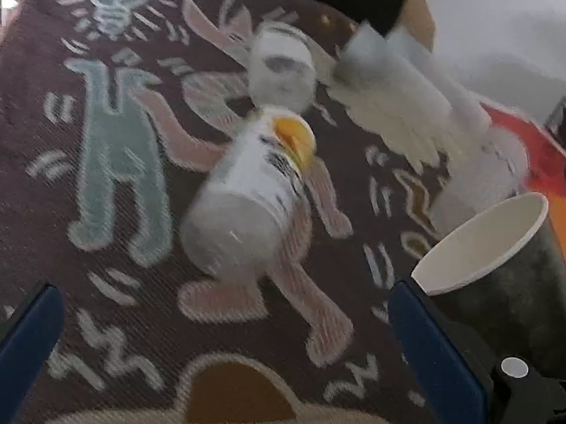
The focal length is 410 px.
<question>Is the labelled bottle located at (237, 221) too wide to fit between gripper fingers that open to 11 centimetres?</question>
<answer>no</answer>
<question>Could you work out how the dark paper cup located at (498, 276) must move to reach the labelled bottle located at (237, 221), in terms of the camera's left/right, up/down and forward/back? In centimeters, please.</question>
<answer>11.3 centimetres left, then 1.7 centimetres up, then 9.1 centimetres forward</answer>
